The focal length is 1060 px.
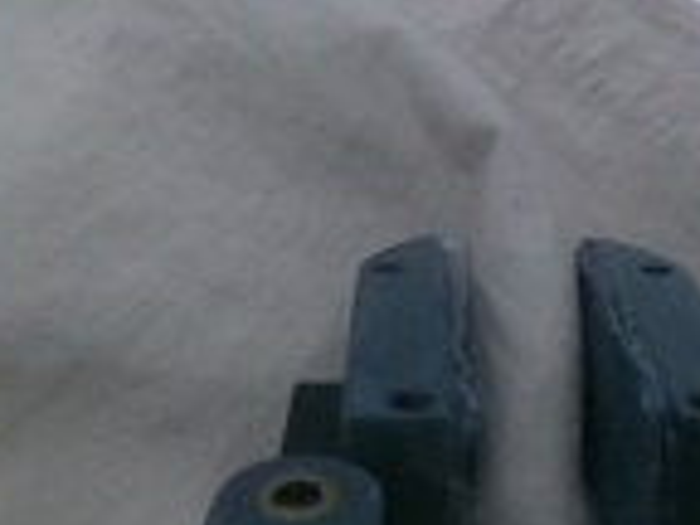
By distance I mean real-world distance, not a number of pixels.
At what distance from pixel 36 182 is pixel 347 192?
0.039 meters

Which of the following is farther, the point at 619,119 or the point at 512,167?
the point at 619,119

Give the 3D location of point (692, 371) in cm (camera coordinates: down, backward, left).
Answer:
(0.8, -7.9, -2.6)

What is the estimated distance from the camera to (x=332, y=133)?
0.464 feet

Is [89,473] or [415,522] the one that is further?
[89,473]

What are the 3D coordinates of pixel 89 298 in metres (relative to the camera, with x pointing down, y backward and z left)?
(0.004, -0.124, 0.030)

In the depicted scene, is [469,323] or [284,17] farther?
[284,17]

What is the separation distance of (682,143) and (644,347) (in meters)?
0.083

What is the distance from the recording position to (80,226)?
0.428 ft

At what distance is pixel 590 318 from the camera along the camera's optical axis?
0.319ft

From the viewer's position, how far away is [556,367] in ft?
0.321

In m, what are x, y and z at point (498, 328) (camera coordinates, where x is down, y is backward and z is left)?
(0.006, -0.102, -0.015)

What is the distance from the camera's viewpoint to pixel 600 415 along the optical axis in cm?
9.1

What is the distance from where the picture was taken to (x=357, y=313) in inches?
3.59

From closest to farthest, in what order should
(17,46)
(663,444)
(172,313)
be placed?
(663,444), (172,313), (17,46)

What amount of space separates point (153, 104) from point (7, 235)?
2.9cm

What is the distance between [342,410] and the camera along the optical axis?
77 millimetres

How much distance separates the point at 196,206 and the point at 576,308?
0.053 metres

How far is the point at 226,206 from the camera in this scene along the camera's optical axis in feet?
0.444

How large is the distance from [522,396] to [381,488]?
0.080 ft

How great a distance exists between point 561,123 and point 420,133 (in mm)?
33

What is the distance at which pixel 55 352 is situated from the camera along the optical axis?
0.391 ft

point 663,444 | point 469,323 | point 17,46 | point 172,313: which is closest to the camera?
point 663,444
